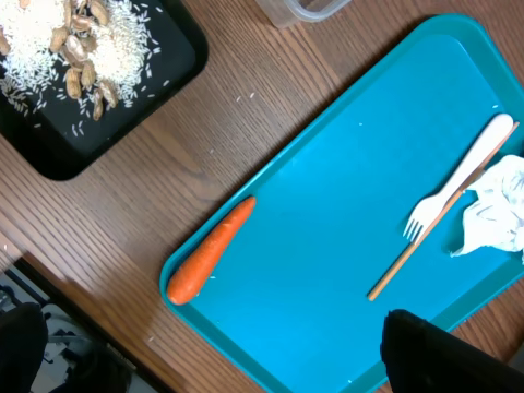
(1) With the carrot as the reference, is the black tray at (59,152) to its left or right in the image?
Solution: left
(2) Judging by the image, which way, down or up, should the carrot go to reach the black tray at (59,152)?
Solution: up
